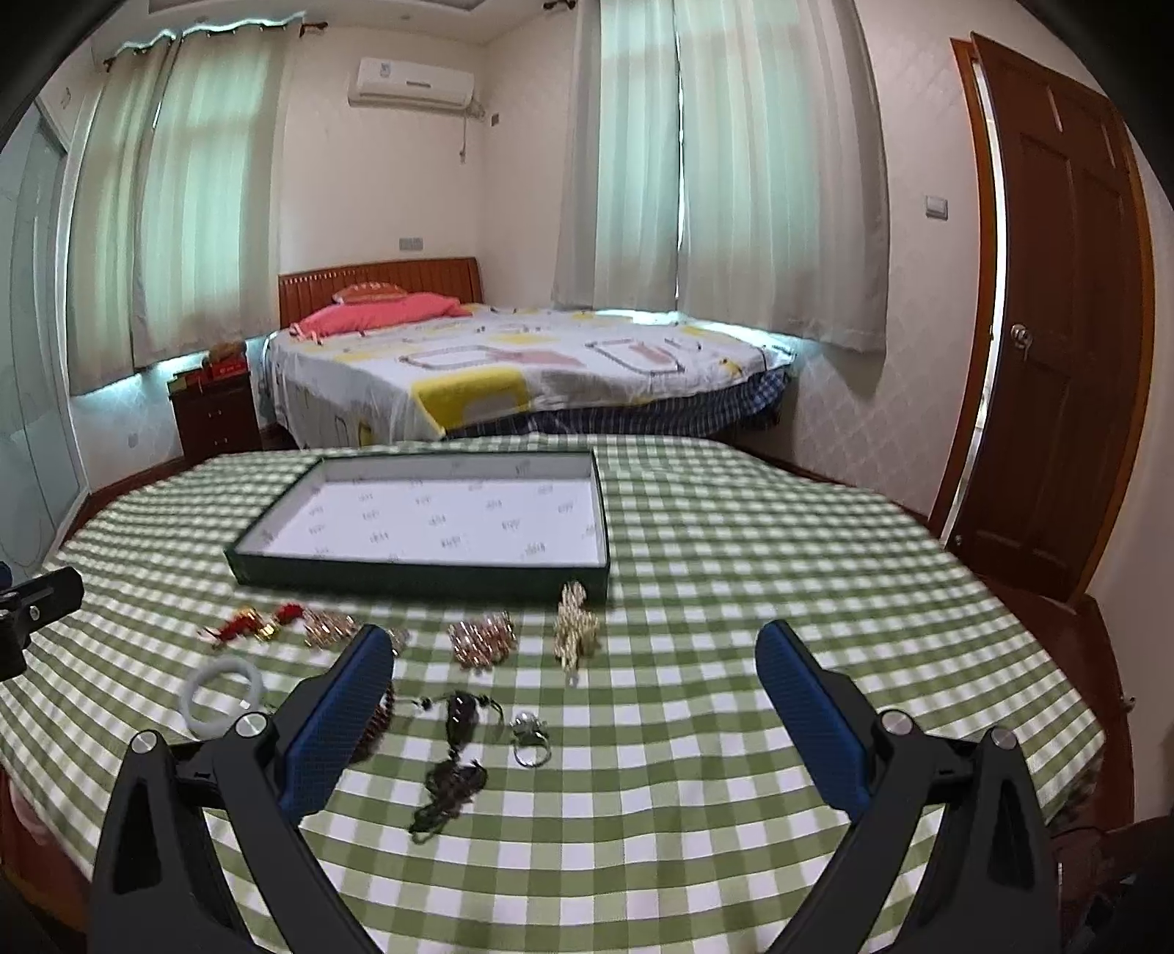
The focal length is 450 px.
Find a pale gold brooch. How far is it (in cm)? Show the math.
Pixel: (574, 632)
Edge pixels: (555, 624), (599, 632)
Apparent size = sqrt((599 - 555)^2 + (632 - 624)^2) = 45 px
True size: about 2.9 cm
Depth = focal length * true size / apparent size = 450 * 2.9 / 45 = 29.0 cm
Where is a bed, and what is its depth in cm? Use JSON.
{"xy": [514, 367], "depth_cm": 81.2}
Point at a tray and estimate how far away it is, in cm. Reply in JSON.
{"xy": [419, 573], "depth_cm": 31.0}
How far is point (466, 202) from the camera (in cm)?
258.5
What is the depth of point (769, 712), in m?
0.23
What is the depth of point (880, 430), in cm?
139.0
